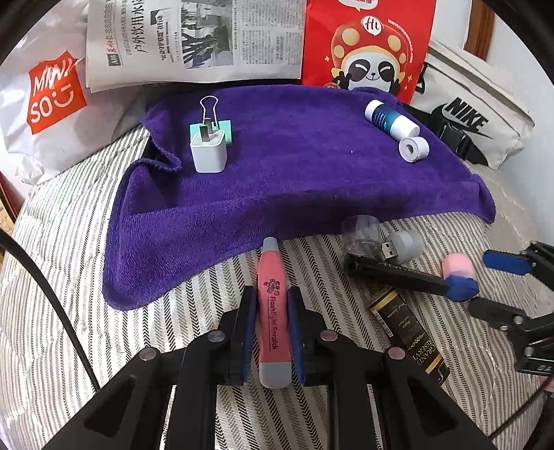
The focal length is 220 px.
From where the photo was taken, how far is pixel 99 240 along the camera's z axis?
13.8 cm

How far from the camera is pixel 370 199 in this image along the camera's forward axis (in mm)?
134

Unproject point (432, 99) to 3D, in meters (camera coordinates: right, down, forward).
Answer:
(0.291, -0.240, 0.291)

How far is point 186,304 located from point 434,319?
16.7 centimetres

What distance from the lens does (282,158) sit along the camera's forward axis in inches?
7.83

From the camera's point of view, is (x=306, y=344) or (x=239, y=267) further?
(x=239, y=267)

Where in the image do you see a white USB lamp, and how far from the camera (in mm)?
[405, 246], 130 mm

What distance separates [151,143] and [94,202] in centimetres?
8.4

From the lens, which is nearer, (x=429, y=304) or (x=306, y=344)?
(x=306, y=344)

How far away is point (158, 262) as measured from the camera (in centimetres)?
11.6

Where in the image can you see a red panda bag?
[368,36]

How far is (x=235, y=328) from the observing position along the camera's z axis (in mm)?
82

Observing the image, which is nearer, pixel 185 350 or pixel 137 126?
pixel 185 350

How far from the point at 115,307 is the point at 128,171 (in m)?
0.092

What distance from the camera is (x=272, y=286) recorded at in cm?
11.6

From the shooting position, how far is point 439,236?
0.538ft

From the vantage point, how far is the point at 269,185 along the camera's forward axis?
17.6cm

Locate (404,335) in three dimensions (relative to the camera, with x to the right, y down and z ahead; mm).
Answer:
(77, 64, 104)

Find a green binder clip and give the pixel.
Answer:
(225,130)

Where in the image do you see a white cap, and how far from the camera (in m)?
(414, 148), 0.210 m

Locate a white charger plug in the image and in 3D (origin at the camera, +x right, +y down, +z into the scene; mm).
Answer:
(208, 152), at (-55, -59, 165)

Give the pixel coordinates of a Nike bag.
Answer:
(470, 119)

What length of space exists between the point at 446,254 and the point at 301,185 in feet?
0.472
